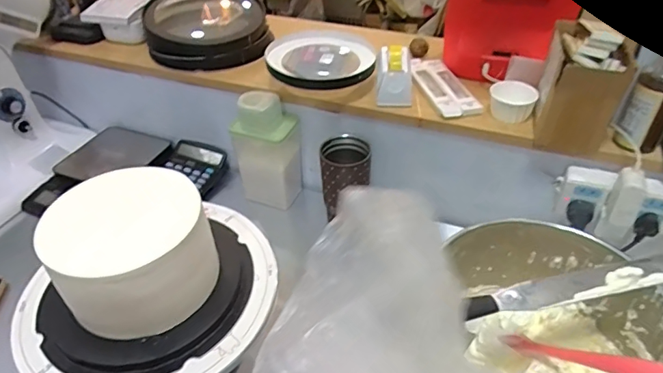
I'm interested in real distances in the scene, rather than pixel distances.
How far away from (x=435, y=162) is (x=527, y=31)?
10.34 inches

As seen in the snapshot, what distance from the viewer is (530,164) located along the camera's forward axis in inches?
27.89

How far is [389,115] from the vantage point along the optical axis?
749 mm

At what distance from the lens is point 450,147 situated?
72.8 cm

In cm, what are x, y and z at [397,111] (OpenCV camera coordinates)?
(10.3, -11.8, 74.8)

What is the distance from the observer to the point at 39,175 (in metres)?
0.909

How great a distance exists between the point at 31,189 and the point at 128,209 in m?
0.486

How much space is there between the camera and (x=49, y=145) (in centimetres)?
95.9

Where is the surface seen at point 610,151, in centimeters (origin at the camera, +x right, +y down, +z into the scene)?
(38.4, -4.9, 65.7)

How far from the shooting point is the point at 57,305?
1.760 ft

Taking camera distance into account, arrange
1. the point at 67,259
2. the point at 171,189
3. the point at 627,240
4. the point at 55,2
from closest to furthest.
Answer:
the point at 67,259, the point at 171,189, the point at 627,240, the point at 55,2

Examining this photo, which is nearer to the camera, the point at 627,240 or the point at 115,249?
the point at 115,249

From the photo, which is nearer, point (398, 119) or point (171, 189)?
point (171, 189)

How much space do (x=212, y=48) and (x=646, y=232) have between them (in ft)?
2.395

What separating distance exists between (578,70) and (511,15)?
8.42 inches

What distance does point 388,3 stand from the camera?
2299 mm

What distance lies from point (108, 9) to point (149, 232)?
2.113 ft

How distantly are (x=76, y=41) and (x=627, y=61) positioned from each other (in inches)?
38.46

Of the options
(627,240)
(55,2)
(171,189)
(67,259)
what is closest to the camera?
(67,259)

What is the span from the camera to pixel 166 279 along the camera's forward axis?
0.468 meters

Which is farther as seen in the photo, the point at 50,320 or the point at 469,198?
the point at 469,198

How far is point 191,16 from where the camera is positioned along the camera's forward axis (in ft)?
3.327

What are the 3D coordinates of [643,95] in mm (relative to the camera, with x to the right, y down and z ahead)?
(404, -118, 617)
